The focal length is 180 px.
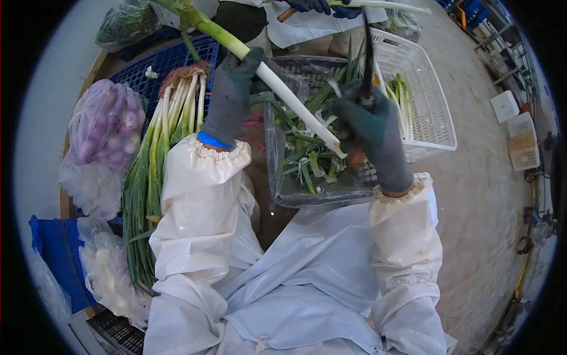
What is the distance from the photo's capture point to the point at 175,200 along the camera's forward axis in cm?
21.2

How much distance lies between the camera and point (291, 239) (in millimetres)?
474

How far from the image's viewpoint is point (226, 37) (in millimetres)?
199

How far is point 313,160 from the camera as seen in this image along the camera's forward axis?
689 mm

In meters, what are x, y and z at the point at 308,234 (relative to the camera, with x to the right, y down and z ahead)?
(0.057, 0.157, 0.503)

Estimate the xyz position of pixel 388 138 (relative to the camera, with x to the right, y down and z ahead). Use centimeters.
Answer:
(11.8, -4.9, 18.9)

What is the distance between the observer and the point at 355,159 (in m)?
0.27

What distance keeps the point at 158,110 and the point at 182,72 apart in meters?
0.19

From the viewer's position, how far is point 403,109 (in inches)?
31.31

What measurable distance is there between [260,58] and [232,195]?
8.47 inches

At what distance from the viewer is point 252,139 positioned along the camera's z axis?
82.7cm

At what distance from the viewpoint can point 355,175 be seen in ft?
2.00

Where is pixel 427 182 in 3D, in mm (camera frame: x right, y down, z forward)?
(192, 5, 199)

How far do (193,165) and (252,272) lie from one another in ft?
0.91

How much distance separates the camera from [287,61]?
52.4 cm
